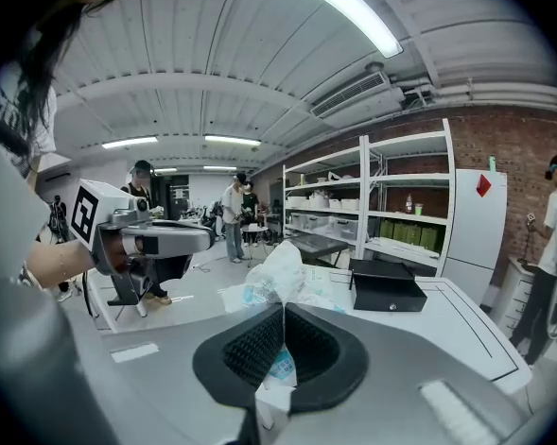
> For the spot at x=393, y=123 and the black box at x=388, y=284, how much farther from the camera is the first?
3.9 ft
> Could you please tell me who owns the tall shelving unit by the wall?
I'm afraid the photo can't tell me who owns the shelving unit.
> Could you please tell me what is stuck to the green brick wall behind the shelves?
The brick wall behind the shelves is actually reddish-brown, not green.
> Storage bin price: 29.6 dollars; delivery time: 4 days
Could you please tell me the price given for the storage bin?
The storage bin's price is given as 29.6 dollars.
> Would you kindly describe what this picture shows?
It shows a wide-angle view from a gripper over a white table in a workshop-like room, with shelves along a brick wall, several people, and another hand-held device on the left.
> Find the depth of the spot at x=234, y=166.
17.4 ft
